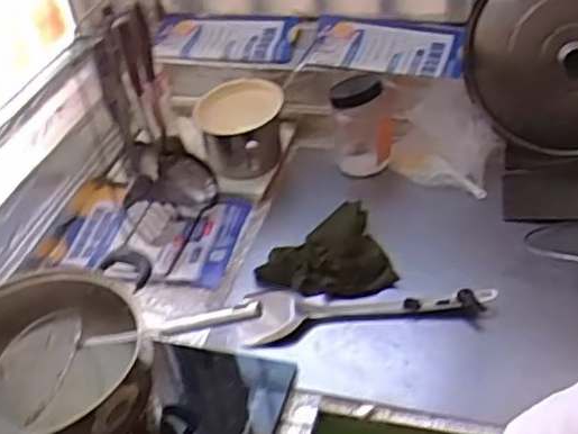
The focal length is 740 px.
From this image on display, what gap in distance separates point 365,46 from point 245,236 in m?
0.389

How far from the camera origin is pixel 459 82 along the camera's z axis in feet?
4.005

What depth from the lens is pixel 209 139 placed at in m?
1.210

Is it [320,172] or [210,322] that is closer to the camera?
[210,322]

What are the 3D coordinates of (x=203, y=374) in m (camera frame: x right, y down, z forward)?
(-0.143, 0.265, 1.246)

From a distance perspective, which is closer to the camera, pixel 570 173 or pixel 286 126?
pixel 570 173

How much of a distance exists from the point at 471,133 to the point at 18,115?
2.443 ft

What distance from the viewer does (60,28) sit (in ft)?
4.703

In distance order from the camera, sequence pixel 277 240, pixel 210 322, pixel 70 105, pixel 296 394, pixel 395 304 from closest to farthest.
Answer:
pixel 210 322 → pixel 296 394 → pixel 395 304 → pixel 277 240 → pixel 70 105

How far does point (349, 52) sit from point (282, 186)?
0.255m

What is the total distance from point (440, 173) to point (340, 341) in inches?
13.88

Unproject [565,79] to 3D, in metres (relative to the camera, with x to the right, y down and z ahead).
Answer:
(0.424, -0.211, 1.124)

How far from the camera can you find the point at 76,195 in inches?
49.51

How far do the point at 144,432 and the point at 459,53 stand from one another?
2.576ft

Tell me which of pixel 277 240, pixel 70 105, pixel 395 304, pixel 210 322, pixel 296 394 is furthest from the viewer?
pixel 70 105

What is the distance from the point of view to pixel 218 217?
1.193 metres

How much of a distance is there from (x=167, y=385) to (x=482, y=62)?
751 mm

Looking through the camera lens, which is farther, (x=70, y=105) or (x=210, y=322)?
(x=70, y=105)

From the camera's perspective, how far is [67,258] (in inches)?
45.02

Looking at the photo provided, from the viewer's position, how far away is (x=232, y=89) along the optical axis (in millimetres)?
1261

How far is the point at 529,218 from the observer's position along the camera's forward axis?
1106 millimetres

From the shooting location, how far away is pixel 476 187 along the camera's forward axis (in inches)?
46.07

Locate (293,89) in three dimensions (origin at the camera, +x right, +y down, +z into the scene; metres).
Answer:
(0.008, -0.220, 1.278)
